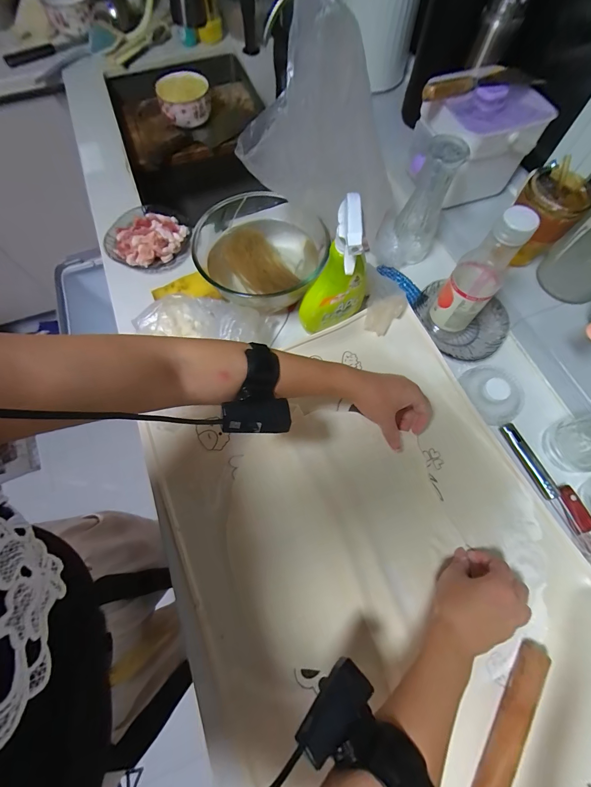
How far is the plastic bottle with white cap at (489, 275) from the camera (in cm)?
43.6
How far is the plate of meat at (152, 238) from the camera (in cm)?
57.4
